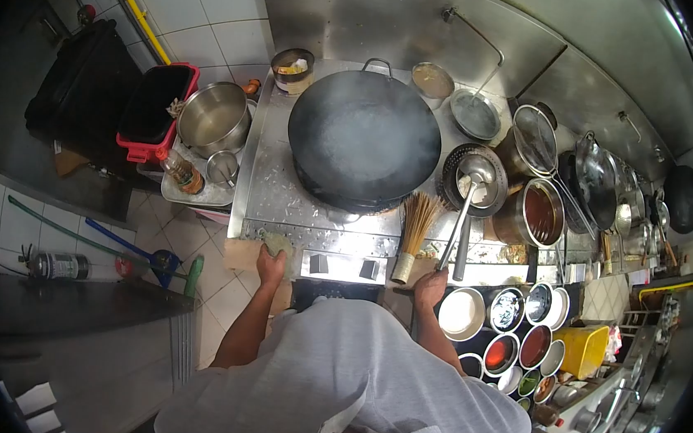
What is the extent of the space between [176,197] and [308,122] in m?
0.56

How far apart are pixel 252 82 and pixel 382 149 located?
2.959 feet

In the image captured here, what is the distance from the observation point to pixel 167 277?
127.5 centimetres

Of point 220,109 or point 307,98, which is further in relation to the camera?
point 220,109

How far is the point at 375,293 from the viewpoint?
1428 mm

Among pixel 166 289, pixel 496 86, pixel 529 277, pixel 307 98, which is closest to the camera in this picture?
pixel 307 98

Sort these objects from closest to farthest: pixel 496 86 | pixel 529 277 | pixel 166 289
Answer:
pixel 529 277 → pixel 496 86 → pixel 166 289

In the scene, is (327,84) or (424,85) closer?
(327,84)

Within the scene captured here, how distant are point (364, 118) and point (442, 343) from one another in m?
0.69

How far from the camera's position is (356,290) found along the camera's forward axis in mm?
1391

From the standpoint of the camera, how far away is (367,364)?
0.28 meters

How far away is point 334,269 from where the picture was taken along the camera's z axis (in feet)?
2.40

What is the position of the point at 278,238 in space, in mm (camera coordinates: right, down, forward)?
(-190, 63, 690)

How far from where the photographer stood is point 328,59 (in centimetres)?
89.6

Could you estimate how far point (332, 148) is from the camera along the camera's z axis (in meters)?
0.73

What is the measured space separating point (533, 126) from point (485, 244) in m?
0.47

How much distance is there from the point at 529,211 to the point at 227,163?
2.56 m

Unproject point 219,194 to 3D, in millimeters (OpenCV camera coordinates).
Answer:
(-446, -73, 808)

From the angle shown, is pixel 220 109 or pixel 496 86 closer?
pixel 220 109

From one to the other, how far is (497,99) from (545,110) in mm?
261

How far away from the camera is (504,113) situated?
3.105 ft

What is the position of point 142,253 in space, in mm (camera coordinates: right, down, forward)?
(-1347, 268, 1264)

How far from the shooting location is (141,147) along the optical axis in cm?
76.5
